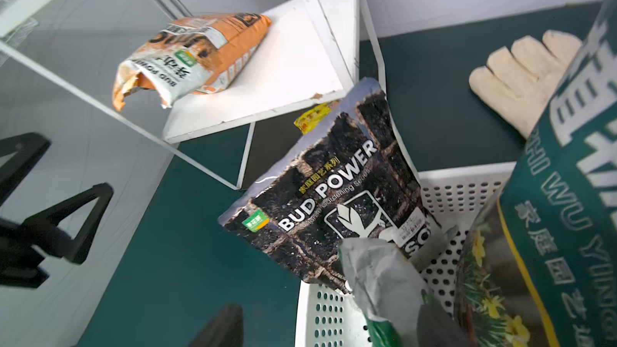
Q: Is the target, the large dark green printed bag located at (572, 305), left or right of where the fingers are?
A: right
Q: Is the white perforated plastic basket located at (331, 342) left or right of the gripper, and by how much? I need it in centimeters.
A: right 0.6
Q: How far ahead, along the approach direction, is the white perforated plastic basket from the gripper fingers? I need it in centimeters.
A: 12.4
Q: After going 2.9 centimetres forward, am I still short of the large dark green printed bag? (yes/no)
A: No.
Q: Given the wrist camera frame, should the end effector be moved up or down to point directly at the white perforated plastic basket?
A: down
